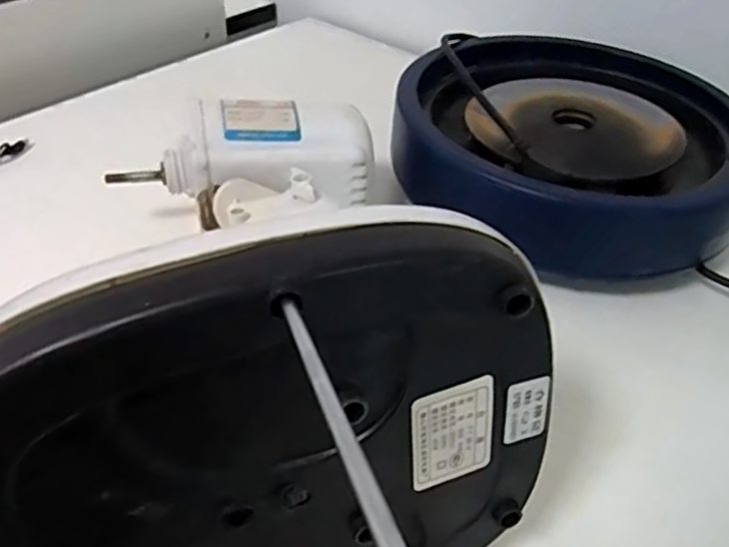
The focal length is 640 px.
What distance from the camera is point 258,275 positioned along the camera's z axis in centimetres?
19.9

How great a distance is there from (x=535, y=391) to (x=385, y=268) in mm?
93

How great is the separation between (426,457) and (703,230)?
304 millimetres

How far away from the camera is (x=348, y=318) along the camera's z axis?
213mm

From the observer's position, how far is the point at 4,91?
2.249 ft

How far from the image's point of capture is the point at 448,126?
0.58 m

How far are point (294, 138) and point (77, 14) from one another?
0.38m

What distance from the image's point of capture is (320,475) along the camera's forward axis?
0.24 meters

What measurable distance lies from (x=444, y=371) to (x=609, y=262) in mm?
265

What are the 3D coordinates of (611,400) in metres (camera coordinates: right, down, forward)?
(0.157, 0.081, 0.398)

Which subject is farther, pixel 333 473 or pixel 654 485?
pixel 654 485

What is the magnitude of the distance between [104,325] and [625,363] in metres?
0.35

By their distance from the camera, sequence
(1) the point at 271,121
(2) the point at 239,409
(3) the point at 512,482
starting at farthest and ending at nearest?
(1) the point at 271,121 → (3) the point at 512,482 → (2) the point at 239,409

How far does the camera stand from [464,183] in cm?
48.4

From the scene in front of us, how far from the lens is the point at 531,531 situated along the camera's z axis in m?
0.34

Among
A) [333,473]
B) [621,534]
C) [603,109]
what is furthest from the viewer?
[603,109]

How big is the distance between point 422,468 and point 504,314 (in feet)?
0.25

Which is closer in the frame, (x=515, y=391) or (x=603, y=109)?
(x=515, y=391)

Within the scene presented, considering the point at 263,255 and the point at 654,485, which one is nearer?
the point at 263,255

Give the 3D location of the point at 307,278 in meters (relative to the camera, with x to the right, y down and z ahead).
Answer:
(-0.017, 0.001, 0.199)

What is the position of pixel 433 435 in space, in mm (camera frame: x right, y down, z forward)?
(27, 64, 250)

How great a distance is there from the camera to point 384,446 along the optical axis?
24.4 centimetres

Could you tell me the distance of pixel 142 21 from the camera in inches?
29.92
